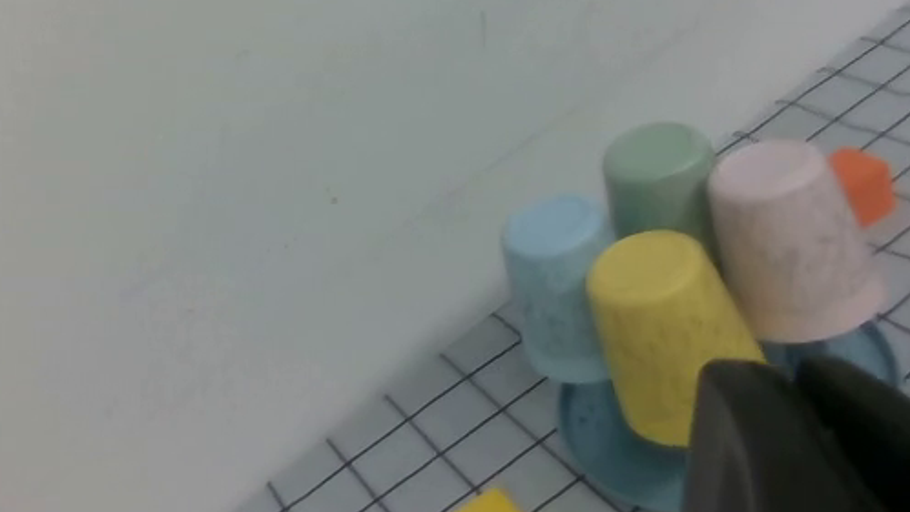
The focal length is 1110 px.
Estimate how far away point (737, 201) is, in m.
0.572
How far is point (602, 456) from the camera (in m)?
0.665
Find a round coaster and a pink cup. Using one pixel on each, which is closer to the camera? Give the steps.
Round coaster: pixel (637, 472), depth ≈ 64.1 cm
Pink cup: pixel (796, 256), depth ≈ 57.1 cm
Depths: 57.1 < 64.1
Closer to the camera: pink cup
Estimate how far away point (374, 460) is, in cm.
74.5
